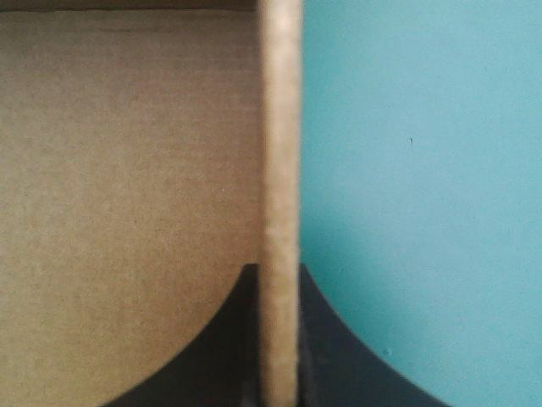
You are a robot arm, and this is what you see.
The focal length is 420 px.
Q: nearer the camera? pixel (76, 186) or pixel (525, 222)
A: pixel (76, 186)
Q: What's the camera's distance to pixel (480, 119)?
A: 345 millimetres
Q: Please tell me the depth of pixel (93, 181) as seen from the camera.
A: 148 millimetres
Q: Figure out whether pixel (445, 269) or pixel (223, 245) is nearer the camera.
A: pixel (223, 245)
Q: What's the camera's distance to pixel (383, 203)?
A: 346 millimetres
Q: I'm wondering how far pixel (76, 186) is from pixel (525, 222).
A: 312 millimetres
